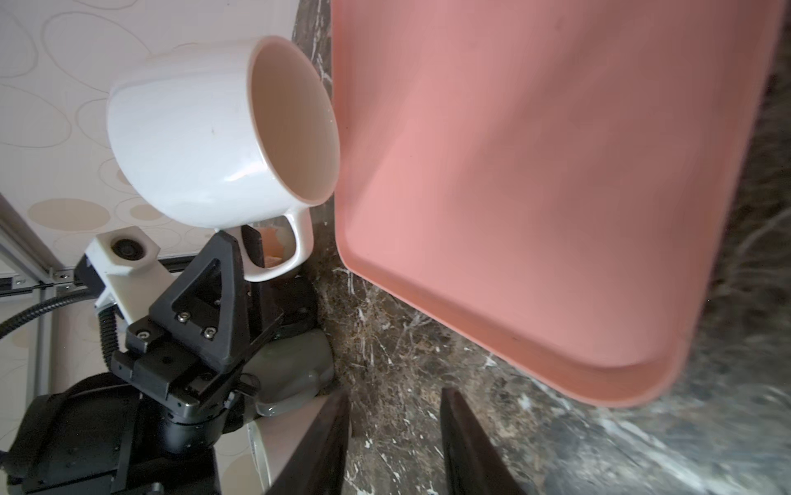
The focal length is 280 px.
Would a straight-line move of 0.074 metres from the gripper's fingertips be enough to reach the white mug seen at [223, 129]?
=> Nope
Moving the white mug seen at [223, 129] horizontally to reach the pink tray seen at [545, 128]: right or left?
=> right
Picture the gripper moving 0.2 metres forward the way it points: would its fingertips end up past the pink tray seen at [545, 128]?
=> Yep
